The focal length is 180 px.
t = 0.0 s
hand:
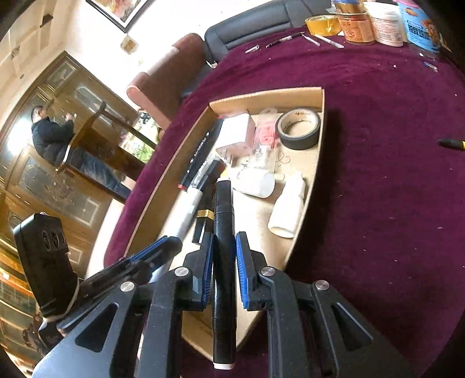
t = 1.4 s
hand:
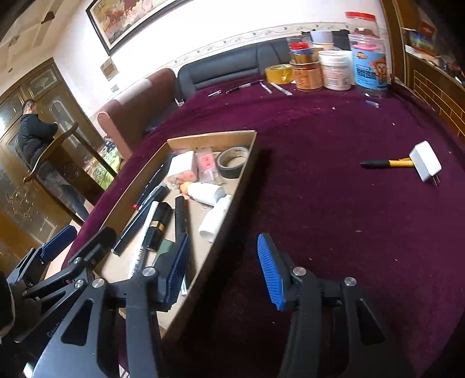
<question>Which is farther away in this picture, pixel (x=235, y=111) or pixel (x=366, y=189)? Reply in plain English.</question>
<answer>Pixel (x=235, y=111), it's more distant.</answer>
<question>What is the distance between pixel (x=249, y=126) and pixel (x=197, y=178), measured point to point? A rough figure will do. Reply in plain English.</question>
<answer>Approximately 162 mm.</answer>
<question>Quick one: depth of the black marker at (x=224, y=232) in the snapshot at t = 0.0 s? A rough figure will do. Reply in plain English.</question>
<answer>It's 116 mm away.</answer>
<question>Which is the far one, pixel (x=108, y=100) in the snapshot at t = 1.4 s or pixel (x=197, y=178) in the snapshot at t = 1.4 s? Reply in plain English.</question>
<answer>It's pixel (x=108, y=100) in the snapshot at t = 1.4 s.</answer>
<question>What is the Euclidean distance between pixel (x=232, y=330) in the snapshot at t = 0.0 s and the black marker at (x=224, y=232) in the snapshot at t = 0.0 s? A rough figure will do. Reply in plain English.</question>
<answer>Estimated: 64 mm.</answer>
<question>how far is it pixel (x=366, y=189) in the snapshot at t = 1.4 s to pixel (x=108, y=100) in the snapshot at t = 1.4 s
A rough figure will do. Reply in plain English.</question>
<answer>Just about 2953 mm.</answer>
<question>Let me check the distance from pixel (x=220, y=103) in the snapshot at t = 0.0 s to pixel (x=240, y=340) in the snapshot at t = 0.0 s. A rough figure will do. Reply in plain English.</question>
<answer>I'd say 309 mm.</answer>
